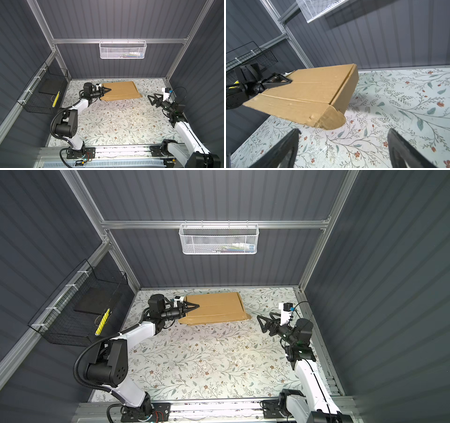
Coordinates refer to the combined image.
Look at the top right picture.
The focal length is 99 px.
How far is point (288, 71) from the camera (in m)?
0.846
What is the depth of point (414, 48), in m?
0.437
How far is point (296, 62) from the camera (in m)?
0.892
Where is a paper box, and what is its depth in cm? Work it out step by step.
Pixel: (311, 91)
Opposite edges: (247, 106), (352, 95)
Size in pixels = sqrt((352 - 247)^2 + (106 - 95)^2) = 106 px
Real size: about 28.0 cm
Distance = focal length * real size / size in pixels = 99 * 28.0 / 106 = 26.2 cm
